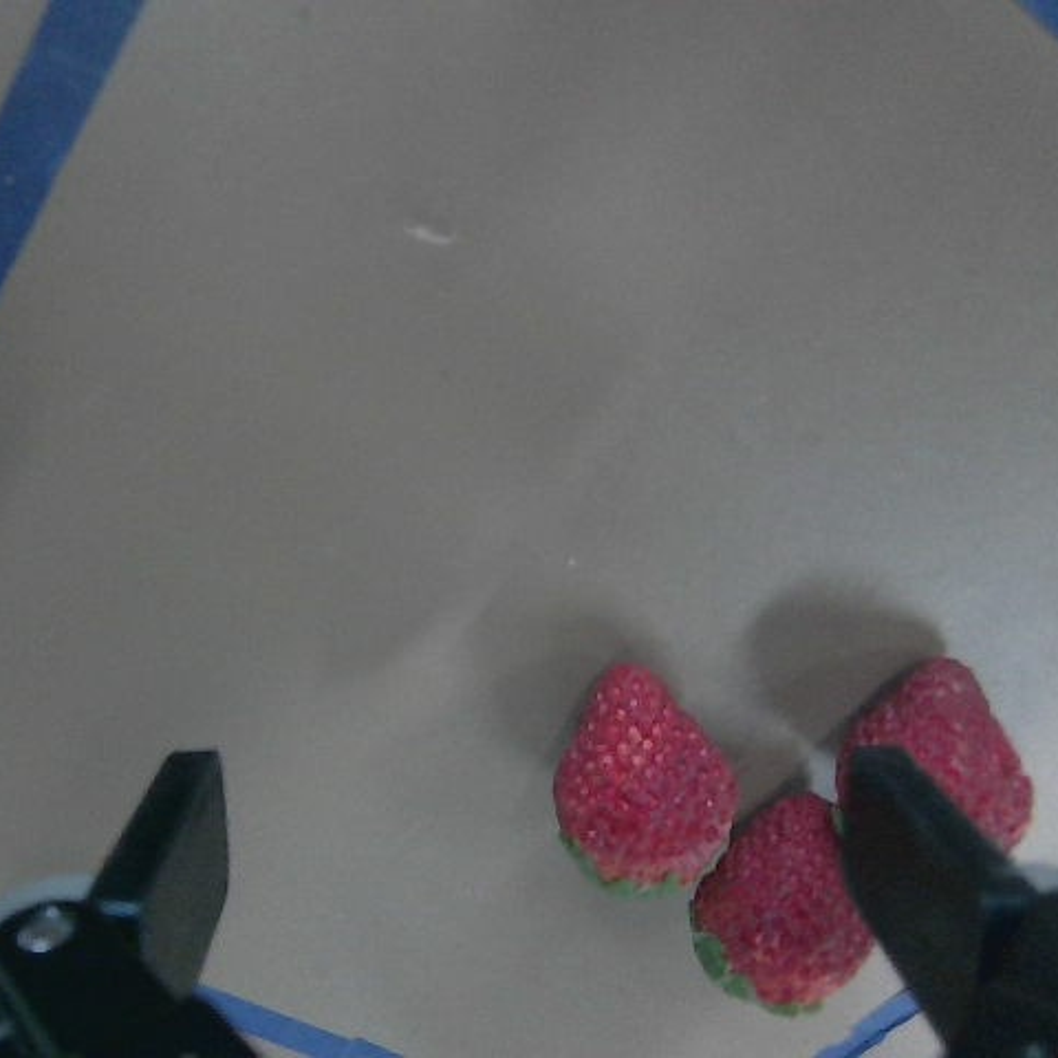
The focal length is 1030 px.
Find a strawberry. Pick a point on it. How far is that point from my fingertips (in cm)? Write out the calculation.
Where the fingertips would meet: pixel (530, 776), depth ≈ 15.9 cm
Strawberry: pixel (646, 787), depth ≈ 17.0 cm
Ahead = object depth - fingertip depth = 17.0 - 15.9 = 1.1 cm
Right of the fingertips ≈ 2.0 cm
Down from the fingertips ≈ 0.5 cm
Distance = √(ahead² + right² + down²) = √(1.1² + 2.0² + 0.5²) = 2.3 cm
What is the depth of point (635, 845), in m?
0.170
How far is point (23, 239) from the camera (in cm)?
14.5
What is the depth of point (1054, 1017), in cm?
8.2
